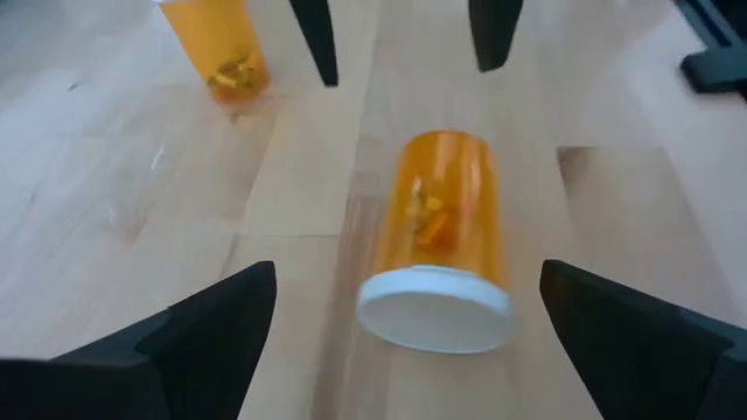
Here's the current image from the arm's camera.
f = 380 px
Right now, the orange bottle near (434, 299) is 1.3 cm from the gripper tips.
